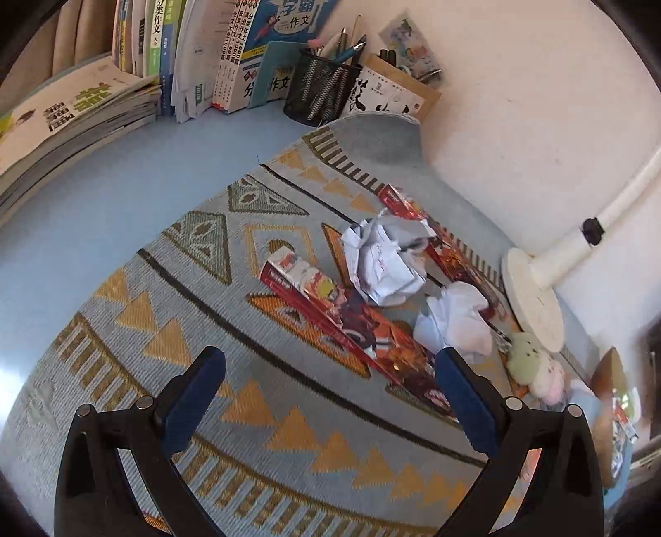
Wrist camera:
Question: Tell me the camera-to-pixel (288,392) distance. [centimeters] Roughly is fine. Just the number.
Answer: 12

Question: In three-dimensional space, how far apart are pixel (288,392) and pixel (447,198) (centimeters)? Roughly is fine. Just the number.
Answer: 30

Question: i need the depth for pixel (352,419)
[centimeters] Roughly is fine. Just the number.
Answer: 13

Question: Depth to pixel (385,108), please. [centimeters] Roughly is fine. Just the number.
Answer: 22

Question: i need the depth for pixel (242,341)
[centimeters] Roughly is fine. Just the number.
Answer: 13

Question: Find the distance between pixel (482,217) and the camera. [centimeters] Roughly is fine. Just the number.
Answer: 32

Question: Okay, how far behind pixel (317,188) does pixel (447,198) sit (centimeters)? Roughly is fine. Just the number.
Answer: 8

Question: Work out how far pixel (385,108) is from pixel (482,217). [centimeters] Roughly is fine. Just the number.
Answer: 21

